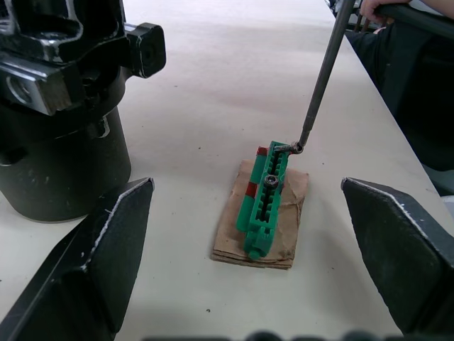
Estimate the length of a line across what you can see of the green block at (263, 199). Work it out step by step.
Real size ≈ 1.3 cm
Edge pixels: (245, 195), (279, 204)
Size in pixels = √((279 − 245)² + (204 − 195)²) = 35 px
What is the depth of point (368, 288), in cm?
8.8
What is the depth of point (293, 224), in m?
0.103
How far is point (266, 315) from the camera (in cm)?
8.1
